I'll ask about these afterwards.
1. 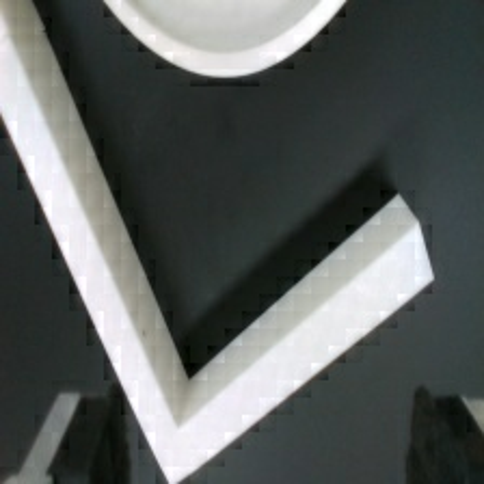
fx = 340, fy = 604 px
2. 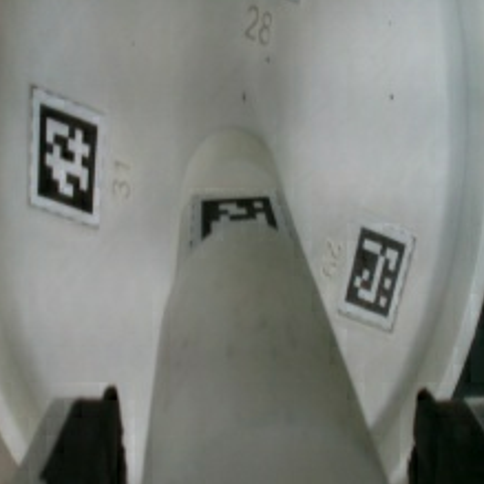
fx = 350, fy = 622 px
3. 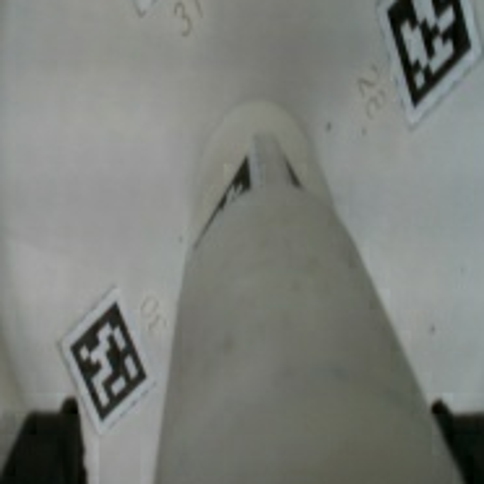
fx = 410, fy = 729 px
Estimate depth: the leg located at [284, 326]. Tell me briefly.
5.0 centimeters or so.

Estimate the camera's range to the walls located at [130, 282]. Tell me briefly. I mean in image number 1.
It's 21.2 centimeters away.

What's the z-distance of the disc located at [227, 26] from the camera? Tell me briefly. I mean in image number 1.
It's roughly 18.5 centimeters from the lens.

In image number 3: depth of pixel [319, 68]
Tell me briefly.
Roughly 12.9 centimeters.

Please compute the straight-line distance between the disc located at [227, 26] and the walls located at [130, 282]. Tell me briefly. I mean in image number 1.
Close to 10.4 centimeters.

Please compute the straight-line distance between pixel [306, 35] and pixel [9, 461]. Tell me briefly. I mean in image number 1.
Best guess: 27.8 centimeters.

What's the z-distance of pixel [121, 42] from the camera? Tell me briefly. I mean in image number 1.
About 19.6 centimeters from the camera.

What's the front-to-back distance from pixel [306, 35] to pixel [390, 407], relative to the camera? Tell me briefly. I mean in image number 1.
Estimated 5.4 centimeters.

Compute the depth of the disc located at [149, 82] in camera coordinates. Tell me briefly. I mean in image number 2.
12.4 centimeters or so.

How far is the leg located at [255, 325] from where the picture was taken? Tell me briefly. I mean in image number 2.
5.6 centimeters from the camera.

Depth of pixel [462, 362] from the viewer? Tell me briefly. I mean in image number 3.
It's roughly 14.9 centimeters from the lens.

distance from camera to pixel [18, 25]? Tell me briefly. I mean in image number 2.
Its depth is about 11.7 centimeters.

